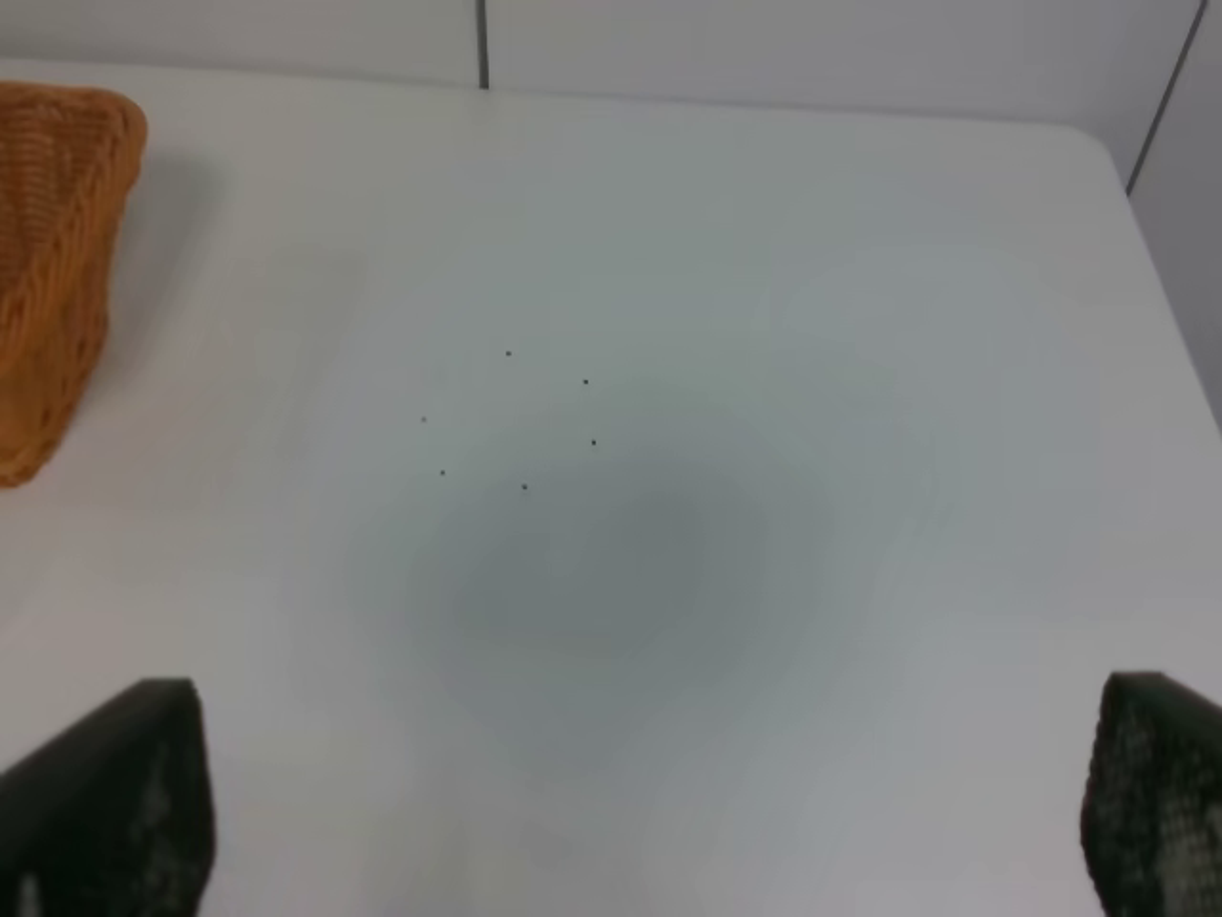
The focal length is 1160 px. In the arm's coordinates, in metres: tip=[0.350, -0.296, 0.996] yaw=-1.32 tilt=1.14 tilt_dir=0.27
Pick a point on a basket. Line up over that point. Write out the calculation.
Basket: at (48, 268)
Where the gripper would land: below the picture
Error right in the picture: about -0.214 m
Error up in the picture: about 0.297 m
Picture right, in the arm's axes = (cos(yaw), sin(yaw)) = (cos(-1.32), sin(-1.32)) = (0.248, -0.969)
Picture up, in the arm's axes = (-sin(yaw), cos(yaw)) = (0.969, 0.248)
Move = error right * picture right + error up * picture up = -0.214 * (0.248, -0.969) + 0.297 * (0.969, 0.248) = (0.235, 0.281) m
New position = tip + move = (0.350, -0.296) + (0.235, 0.281) = (0.585, -0.015) m
Length of the move = sqrt(0.235^2 + 0.281^2) = 0.366 m
Lined up already (within 0.02 m)? 0.366 >= 0.02, so no
